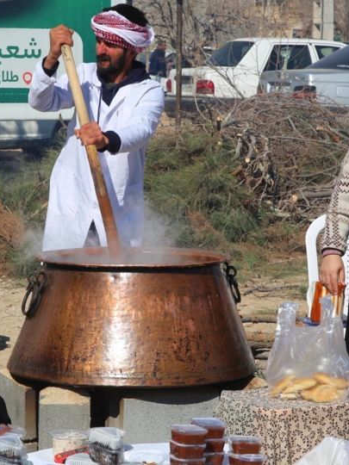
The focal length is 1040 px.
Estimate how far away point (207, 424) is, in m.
2.951
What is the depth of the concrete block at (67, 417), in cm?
388.1
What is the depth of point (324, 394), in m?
3.455
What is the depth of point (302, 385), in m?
3.488
